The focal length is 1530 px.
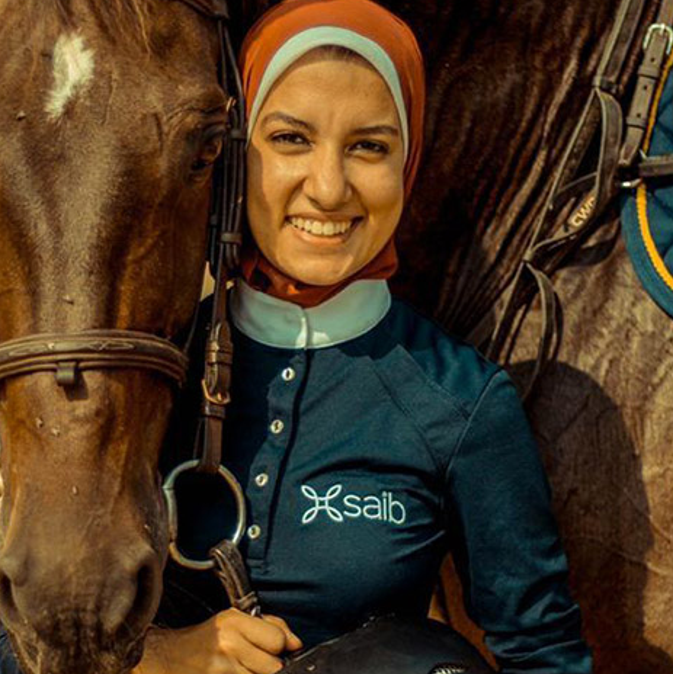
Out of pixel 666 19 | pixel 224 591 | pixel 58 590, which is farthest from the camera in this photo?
pixel 666 19

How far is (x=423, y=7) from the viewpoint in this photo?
2.44 m

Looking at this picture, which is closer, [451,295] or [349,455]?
[349,455]

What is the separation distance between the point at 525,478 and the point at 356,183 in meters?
0.45

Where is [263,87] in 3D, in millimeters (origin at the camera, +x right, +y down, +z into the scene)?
(-96, -329, 2002)

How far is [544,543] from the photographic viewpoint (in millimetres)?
2027

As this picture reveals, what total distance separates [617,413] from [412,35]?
2.17ft

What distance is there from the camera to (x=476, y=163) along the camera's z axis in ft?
8.20

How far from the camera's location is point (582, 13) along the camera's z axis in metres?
2.51

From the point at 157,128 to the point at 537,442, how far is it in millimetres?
860

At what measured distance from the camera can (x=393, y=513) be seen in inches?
78.2

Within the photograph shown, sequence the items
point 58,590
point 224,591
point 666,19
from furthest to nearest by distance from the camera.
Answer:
point 666,19 → point 224,591 → point 58,590

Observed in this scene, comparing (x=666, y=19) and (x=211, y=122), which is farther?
(x=666, y=19)

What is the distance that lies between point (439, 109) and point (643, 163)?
340 mm

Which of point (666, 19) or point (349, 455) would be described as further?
point (666, 19)

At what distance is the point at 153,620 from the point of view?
1997 millimetres

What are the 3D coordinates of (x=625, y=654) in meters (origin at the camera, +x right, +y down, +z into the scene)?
(0.44, 0.48, 2.34)

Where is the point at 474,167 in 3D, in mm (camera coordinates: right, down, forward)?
(226, -277, 2501)

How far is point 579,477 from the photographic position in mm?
2349

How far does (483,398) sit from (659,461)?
1.44ft

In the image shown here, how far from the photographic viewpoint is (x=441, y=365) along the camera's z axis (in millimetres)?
2065

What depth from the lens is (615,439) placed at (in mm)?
2353

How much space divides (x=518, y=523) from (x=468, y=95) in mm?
798
